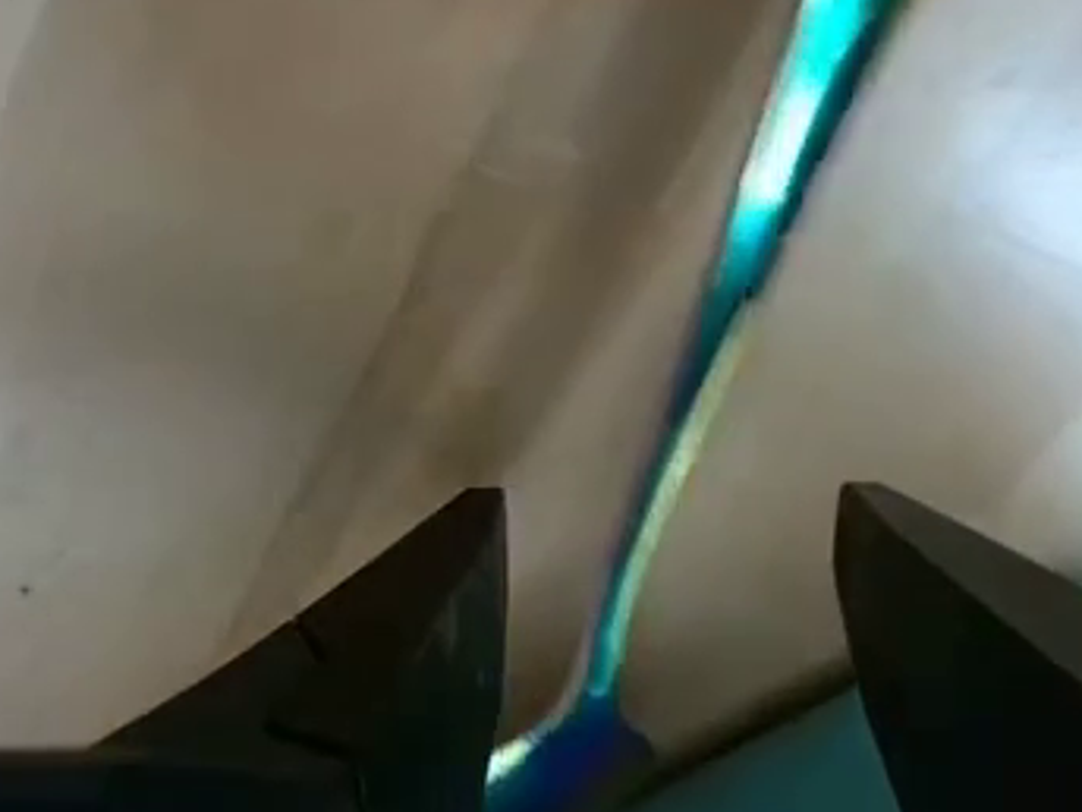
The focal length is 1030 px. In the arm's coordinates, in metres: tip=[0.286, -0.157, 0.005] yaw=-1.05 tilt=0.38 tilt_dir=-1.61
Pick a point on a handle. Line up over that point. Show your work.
Handle: at (658, 489)
Going straight down, the gripper lands at: (627, 441)
Error right in the image ≈ 0.005 m
Error up in the image ≈ -0.009 m
Image right, in the arm's axes = (cos(yaw), sin(yaw)) = (cos(-1.05), sin(-1.05)) = (0.498, -0.867)
Image up, in the arm's axes = (-sin(yaw), cos(yaw)) = (0.867, 0.498)
Move = error right × image right + error up × image up = 0.005 × (0.498, -0.867) + (-0.009) × (0.867, 0.498) = (-0.005, -0.009) m
Target = tip + move = (0.286, -0.157) + (-0.005, -0.009) = (0.281, -0.166) m
Distance to move = √((-0.005)² + (-0.009)²) = 0.010 m
Already lined up (within 0.02 m)? 0.010 < 0.02, so yes
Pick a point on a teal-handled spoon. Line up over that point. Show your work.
Teal-handled spoon: at (775, 155)
Going straight down, the gripper lands at: (627, 441)
Error right in the image ≈ 0.015 m
Error up in the image ≈ 0.035 m
Image right, in the arm's axes = (cos(yaw), sin(yaw)) = (cos(-1.05), sin(-1.05)) = (0.498, -0.867)
Image up, in the arm's axes = (-sin(yaw), cos(yaw)) = (0.867, 0.498)
Move = error right × image right + error up × image up = 0.015 × (0.498, -0.867) + 0.035 × (0.867, 0.498) = (0.038, 0.004) m
Target = tip + move = (0.286, -0.157) + (0.038, 0.004) = (0.324, -0.153) m
Distance to move = √(0.038² + 0.004²) = 0.038 m
Already lined up (within 0.02 m)? 0.038 ≥ 0.02, so no
